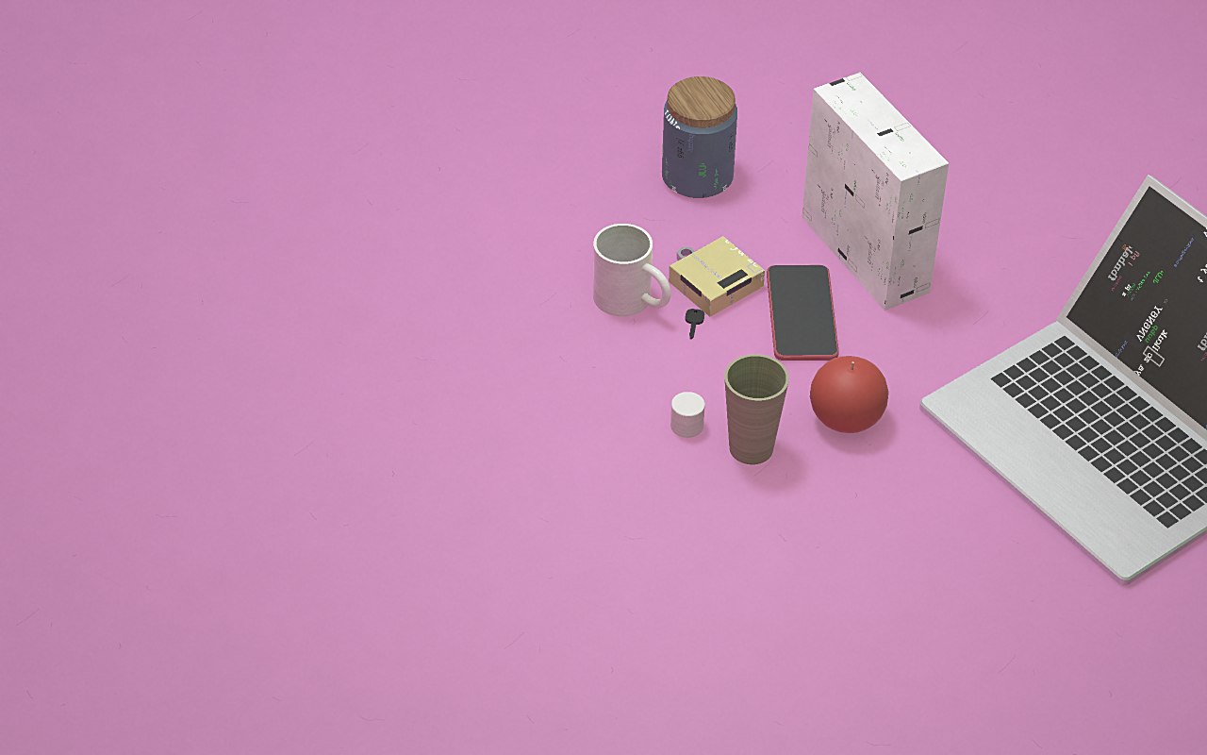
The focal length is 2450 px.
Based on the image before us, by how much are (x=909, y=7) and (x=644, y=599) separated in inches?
40.50

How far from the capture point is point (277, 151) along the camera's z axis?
2.912 m

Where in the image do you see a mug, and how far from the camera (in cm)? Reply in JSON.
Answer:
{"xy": [625, 271], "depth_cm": 267.3}

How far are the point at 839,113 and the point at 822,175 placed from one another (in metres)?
0.103

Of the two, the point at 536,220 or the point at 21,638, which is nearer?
the point at 21,638

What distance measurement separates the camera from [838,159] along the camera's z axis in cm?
270.5

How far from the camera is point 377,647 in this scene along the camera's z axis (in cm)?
239.8

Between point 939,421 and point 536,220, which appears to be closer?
point 939,421

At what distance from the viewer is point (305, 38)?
3.062 m

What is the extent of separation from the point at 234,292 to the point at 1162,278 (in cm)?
102.0

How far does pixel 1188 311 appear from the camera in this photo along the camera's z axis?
260.1 cm

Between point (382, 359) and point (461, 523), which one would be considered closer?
point (461, 523)

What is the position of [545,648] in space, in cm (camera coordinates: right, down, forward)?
(-5.7, 26.6, 239.9)

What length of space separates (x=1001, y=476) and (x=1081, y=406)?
0.447 feet

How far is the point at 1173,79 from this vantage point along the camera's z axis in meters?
3.021

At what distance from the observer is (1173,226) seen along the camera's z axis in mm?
2617

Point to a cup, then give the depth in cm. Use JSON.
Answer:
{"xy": [754, 406], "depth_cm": 249.3}

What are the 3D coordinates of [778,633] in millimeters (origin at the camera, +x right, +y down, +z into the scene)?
(173, 253, 2414)

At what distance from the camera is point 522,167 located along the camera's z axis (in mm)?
2896
